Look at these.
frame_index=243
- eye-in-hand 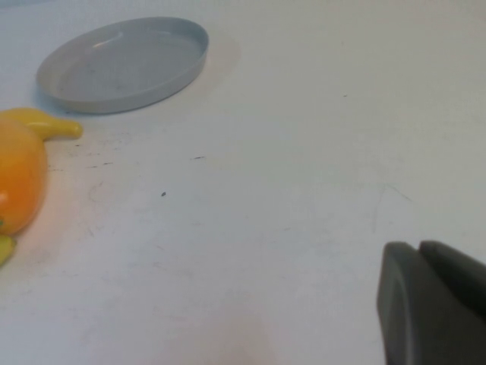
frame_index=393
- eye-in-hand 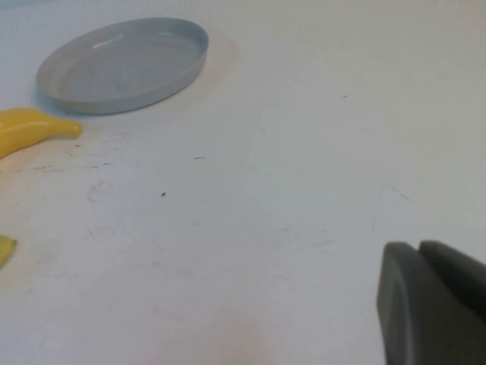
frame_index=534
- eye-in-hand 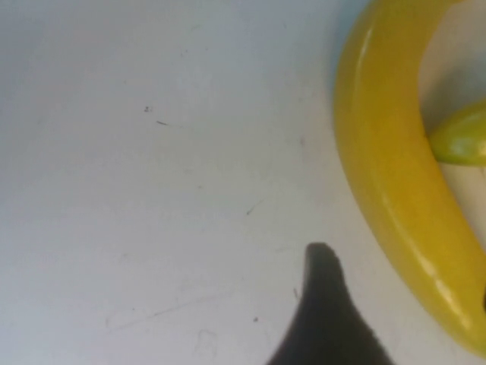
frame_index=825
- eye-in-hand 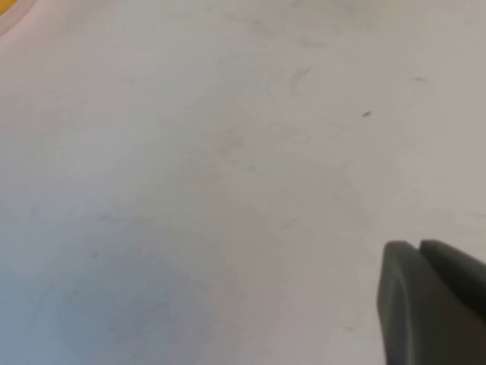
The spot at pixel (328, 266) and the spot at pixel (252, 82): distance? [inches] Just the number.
6
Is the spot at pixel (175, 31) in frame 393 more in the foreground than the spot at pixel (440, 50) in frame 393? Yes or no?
no
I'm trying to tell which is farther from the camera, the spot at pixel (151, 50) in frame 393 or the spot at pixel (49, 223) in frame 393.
spot at pixel (151, 50) in frame 393
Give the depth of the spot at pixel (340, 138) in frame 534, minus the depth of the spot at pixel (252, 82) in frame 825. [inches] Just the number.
-5
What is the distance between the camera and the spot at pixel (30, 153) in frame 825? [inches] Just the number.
13
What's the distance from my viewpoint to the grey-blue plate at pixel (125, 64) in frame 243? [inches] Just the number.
20
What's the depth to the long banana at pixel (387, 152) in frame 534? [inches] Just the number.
8
